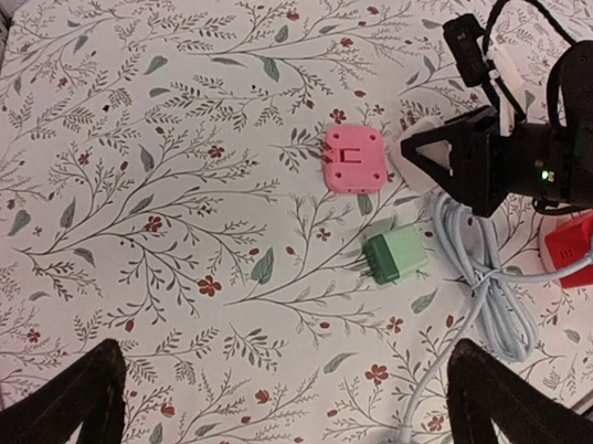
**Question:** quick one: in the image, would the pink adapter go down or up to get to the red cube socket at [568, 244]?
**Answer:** down

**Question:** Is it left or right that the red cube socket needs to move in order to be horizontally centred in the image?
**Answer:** left

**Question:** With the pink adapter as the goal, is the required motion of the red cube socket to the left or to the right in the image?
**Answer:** left

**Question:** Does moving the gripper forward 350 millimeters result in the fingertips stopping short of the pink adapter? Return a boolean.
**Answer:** False

